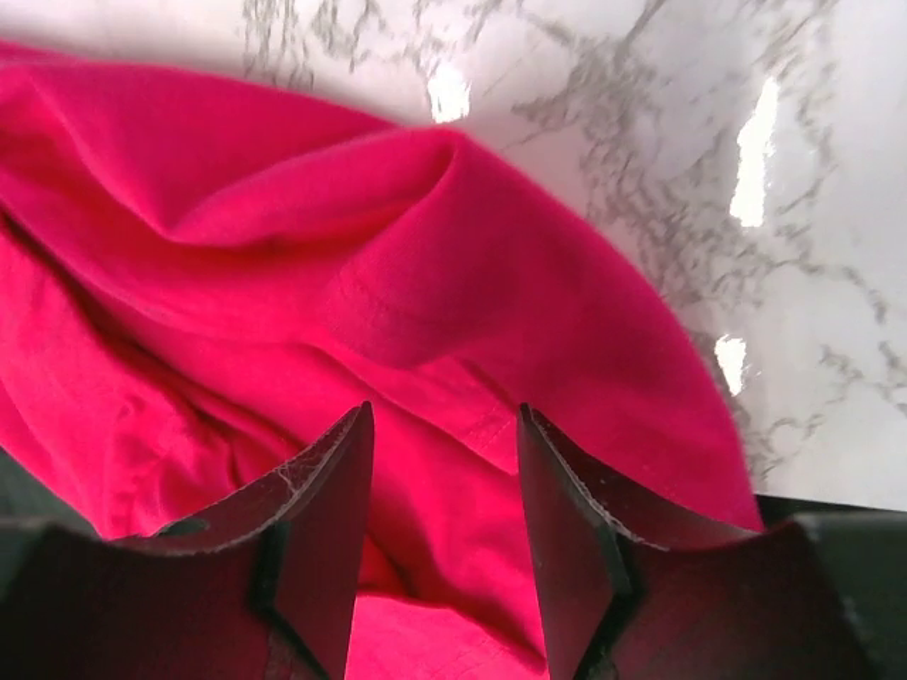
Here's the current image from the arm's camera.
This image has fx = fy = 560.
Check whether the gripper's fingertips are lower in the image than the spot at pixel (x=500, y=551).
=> No.
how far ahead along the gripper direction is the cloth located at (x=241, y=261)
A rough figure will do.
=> In the pointing direction, the distance still to close between the jaws and the cloth is 4 centimetres.
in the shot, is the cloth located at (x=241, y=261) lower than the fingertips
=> No.
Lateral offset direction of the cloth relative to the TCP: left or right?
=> To bring the tool in line with the cloth, nudge it left.
